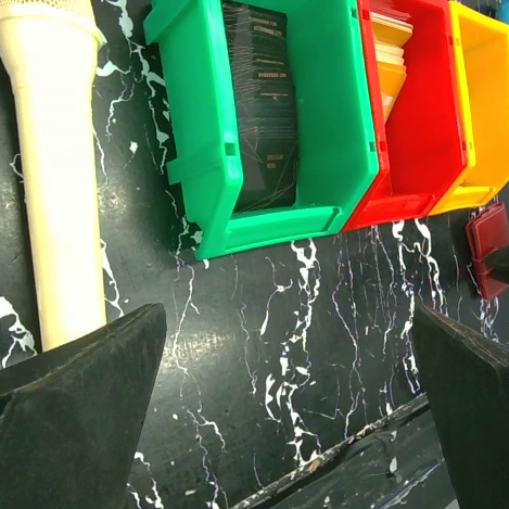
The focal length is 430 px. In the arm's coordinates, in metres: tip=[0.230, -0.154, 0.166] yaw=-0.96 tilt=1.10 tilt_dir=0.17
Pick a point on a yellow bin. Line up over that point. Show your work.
Yellow bin: at (483, 43)
Where the gripper would land: (133, 304)
Error right in the image ≈ 0.326 m
Error up in the image ≈ 0.266 m
Image right, in the arm's axes = (cos(yaw), sin(yaw)) = (cos(-0.96), sin(-0.96)) = (0.574, -0.819)
Image up, in the arm's axes = (-sin(yaw), cos(yaw)) = (0.819, 0.574)
Move = error right × image right + error up × image up = 0.326 × (0.574, -0.819) + 0.266 × (0.819, 0.574) = (0.405, -0.114) m
Goal = tip + move = (0.230, -0.154) + (0.405, -0.114) = (0.635, -0.268) m
Length of the move = √(0.405² + (-0.114)²) = 0.421 m
Lined up before the move (within 0.02 m)? 0.421 ≥ 0.02, so no
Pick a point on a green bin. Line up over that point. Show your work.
Green bin: at (339, 160)
Where the gripper would land: (133, 304)
Error right in the image ≈ 0.122 m
Error up in the image ≈ 0.103 m
Image right, in the arm's axes = (cos(yaw), sin(yaw)) = (cos(-0.96), sin(-0.96)) = (0.574, -0.819)
Image up, in the arm's axes = (-sin(yaw), cos(yaw)) = (0.819, 0.574)
Move = error right × image right + error up × image up = 0.122 × (0.574, -0.819) + 0.103 × (0.819, 0.574) = (0.154, -0.041) m
Goal = tip + move = (0.230, -0.154) + (0.154, -0.041) = (0.384, -0.195) m
Length of the move = √(0.154² + (-0.041)²) = 0.159 m
Lined up before the move (within 0.02 m)? 0.159 ≥ 0.02, so no
